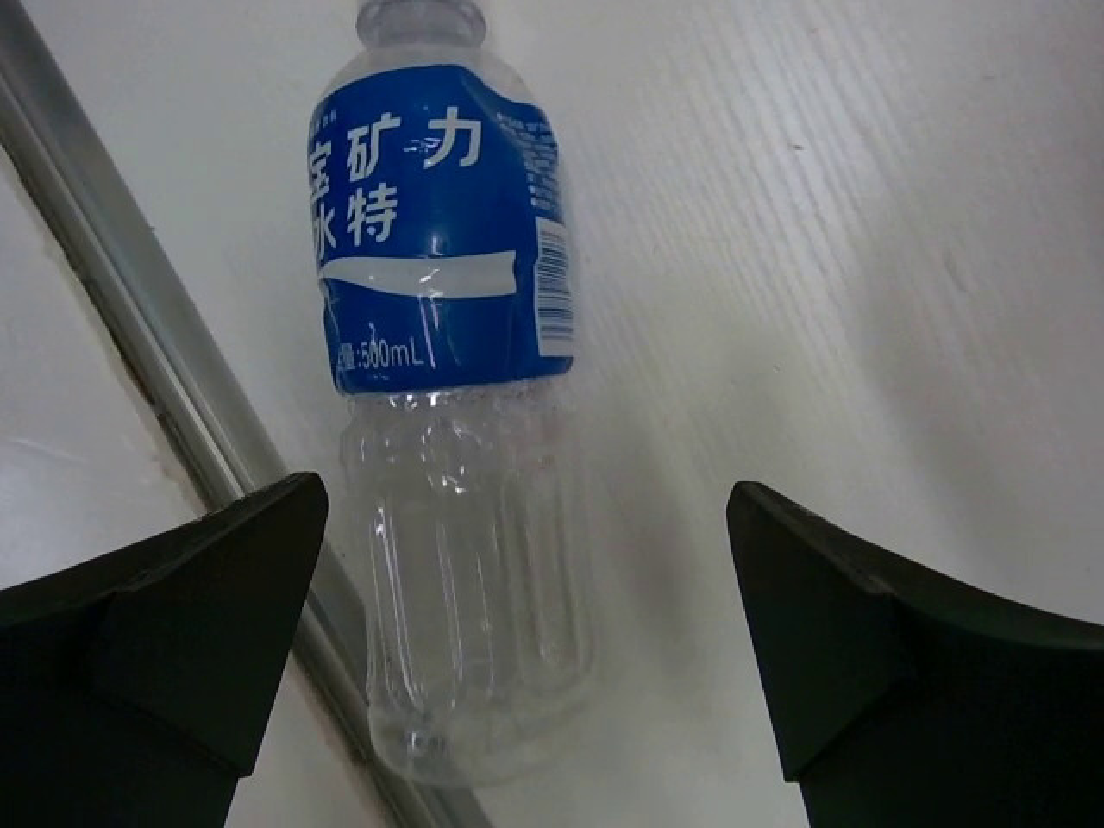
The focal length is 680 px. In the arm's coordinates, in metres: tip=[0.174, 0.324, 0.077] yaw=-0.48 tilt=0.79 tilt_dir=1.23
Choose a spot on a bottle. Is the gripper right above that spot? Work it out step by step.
Bottle: pixel (449, 414)
Going straight down, the gripper lands at: (554, 464)
Gap right in the image ≈ -0.017 m
Gap up in the image ≈ 0.018 m
Image right, in the arm's axes = (cos(yaw), sin(yaw)) = (cos(-0.48), sin(-0.48)) = (0.887, -0.462)
Image up, in the arm's axes = (-sin(yaw), cos(yaw)) = (0.462, 0.887)
Move = gap right × image right + gap up × image up = -0.017 × (0.887, -0.462) + 0.018 × (0.462, 0.887) = (-0.007, 0.024) m
Goal = tip + move = (0.174, 0.324) + (-0.007, 0.024) = (0.167, 0.348) m
Distance to move = √((-0.007)² + 0.024²) = 0.025 m
Lined up (within 0.02 m)? 0.025 ≥ 0.02, so no
